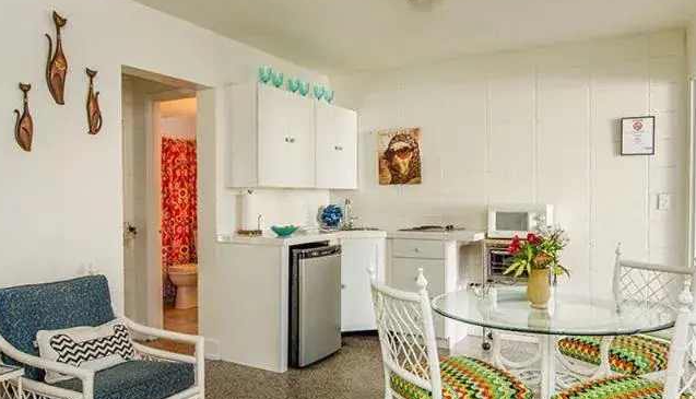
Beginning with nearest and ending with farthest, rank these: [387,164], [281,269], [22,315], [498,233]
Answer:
[22,315]
[281,269]
[498,233]
[387,164]

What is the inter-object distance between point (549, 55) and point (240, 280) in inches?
121

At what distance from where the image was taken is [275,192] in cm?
494

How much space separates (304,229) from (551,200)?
2.08m

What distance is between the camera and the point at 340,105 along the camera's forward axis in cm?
590

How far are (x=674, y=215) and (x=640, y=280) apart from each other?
0.68 metres

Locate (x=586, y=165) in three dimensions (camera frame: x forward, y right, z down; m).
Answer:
(4.75, 1.91, -0.26)

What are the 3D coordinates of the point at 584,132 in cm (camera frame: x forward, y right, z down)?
(477, 189, -52)

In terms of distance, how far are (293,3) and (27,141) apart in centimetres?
175

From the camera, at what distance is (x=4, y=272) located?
291 centimetres

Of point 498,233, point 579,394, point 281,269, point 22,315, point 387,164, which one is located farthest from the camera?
point 387,164

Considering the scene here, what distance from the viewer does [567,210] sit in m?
4.80

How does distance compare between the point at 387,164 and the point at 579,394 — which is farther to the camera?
the point at 387,164

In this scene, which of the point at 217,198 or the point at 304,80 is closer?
the point at 217,198

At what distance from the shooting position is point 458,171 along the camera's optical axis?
5.29m

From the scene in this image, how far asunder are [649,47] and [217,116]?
3278 millimetres

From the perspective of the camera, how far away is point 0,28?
296 cm

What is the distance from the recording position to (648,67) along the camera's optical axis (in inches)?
180

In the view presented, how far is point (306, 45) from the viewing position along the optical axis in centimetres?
476

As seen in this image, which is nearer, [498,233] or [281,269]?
[281,269]

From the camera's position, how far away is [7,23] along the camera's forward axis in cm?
300

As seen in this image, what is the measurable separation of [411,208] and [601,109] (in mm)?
1793

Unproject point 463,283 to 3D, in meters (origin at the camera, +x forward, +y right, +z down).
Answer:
(5.05, 1.01, 0.74)
